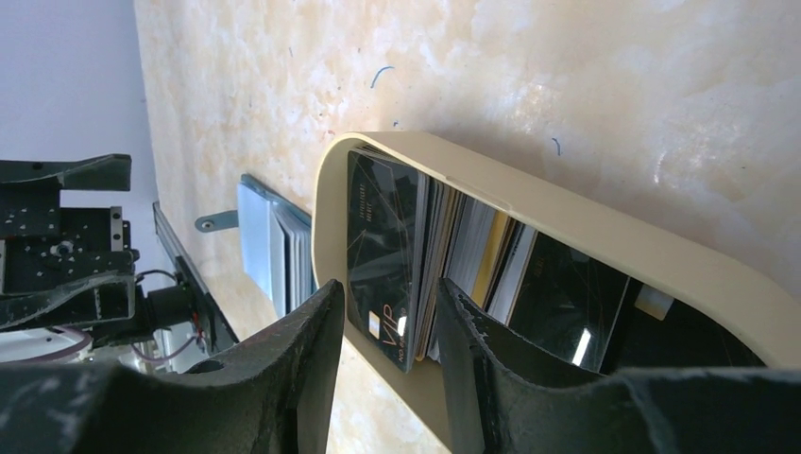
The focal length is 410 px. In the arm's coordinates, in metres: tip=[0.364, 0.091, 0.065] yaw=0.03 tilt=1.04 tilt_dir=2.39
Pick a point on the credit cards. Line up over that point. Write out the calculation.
Credit cards: at (383, 246)
Spot straight below the gripper: (410, 280)
Offset right in the picture ≈ -0.019 m
Offset up in the picture ≈ 0.010 m
Picture right, in the arm's axes = (cos(yaw), sin(yaw)) = (cos(0.03), sin(0.03)) = (1.000, 0.030)
Picture up, in the arm's axes = (-sin(yaw), cos(yaw)) = (-0.030, 1.000)
Move = offset right * picture right + offset up * picture up = -0.019 * (1.000, 0.030) + 0.010 * (-0.030, 1.000) = (-0.019, 0.009) m
Goal = tip + move = (0.364, 0.091) + (-0.019, 0.009) = (0.345, 0.100) m
Length of the move = sqrt((-0.019)^2 + 0.009^2) = 0.021 m
Lined up to begin with (within 0.02 m)? 0.021 >= 0.02, so no
